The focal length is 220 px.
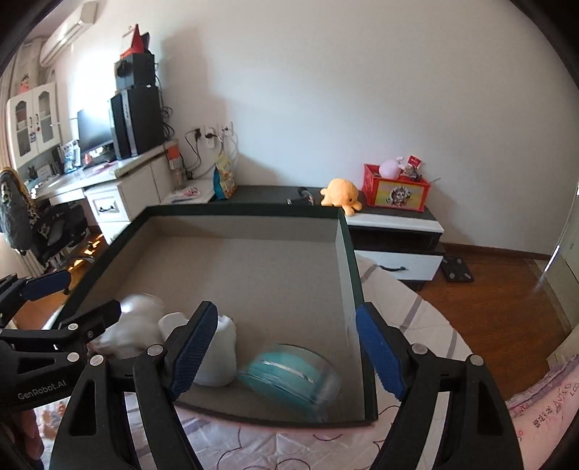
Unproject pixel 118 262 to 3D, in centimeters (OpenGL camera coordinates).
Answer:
(-21.1, -1.9, -22.4)

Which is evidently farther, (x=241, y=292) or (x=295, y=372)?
(x=241, y=292)

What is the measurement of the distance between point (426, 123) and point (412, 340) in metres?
1.265

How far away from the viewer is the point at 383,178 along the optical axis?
960 mm

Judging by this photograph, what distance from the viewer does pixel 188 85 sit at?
3.011ft

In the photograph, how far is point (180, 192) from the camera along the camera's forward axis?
1113 mm

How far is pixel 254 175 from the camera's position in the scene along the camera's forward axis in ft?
4.047

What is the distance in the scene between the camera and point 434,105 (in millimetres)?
839

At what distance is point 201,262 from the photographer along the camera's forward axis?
0.869 feet

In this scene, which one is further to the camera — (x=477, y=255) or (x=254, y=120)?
(x=477, y=255)

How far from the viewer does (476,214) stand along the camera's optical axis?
1.175m

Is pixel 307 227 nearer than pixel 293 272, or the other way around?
pixel 293 272

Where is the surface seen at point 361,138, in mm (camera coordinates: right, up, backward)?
(404, 584, -1040)

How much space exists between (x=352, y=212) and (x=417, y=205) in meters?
0.393

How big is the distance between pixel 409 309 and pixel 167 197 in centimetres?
121.2

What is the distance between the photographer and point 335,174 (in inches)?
46.49

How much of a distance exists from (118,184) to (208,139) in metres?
0.572

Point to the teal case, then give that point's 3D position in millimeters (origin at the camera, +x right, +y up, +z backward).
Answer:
(293,375), at (5, -82, -126)
